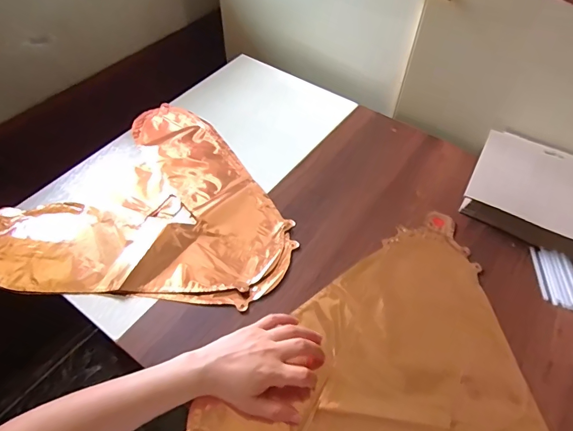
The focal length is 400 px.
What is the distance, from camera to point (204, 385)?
15.94 inches

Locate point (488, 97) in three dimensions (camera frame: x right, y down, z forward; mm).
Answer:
(415, -241, 839)

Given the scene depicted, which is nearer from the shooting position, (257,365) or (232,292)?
(257,365)

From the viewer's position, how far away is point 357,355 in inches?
18.39

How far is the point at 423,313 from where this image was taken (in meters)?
0.496

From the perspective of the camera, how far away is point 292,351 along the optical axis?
1.391ft

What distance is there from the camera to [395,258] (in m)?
0.547

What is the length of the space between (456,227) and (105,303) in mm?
491

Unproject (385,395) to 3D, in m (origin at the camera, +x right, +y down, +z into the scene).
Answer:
(0.110, 0.200, 0.441)

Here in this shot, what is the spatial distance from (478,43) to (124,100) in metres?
0.783

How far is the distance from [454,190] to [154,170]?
0.476 m

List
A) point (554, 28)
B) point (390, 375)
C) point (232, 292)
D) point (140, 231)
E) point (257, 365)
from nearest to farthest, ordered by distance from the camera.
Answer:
point (257, 365) < point (390, 375) < point (232, 292) < point (140, 231) < point (554, 28)

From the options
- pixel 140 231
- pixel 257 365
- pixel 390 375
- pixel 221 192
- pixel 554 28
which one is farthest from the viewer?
pixel 554 28

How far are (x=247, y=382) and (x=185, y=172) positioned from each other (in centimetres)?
35.8

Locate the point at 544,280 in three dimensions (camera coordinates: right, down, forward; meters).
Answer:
(0.339, 0.086, 0.531)

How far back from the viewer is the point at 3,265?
52.1 centimetres

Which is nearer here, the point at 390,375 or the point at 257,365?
the point at 257,365

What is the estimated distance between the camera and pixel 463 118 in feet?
2.868

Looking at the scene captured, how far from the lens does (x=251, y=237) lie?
22.11 inches

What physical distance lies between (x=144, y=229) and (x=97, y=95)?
0.475 m

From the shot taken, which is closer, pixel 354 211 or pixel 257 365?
pixel 257 365

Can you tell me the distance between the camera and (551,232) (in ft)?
1.821

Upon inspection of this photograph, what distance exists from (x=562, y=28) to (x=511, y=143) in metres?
0.298
